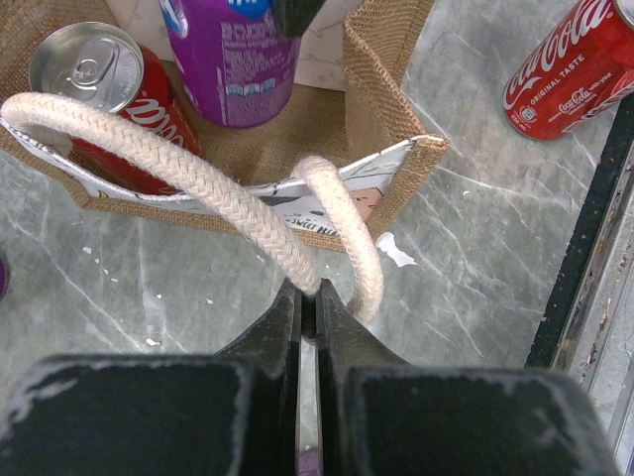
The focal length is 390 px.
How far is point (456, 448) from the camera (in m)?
0.04
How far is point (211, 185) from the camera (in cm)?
10.8
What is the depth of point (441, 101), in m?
0.32
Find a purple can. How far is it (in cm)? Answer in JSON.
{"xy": [236, 64], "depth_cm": 16.9}
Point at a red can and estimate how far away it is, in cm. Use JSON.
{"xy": [578, 73], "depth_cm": 23.9}
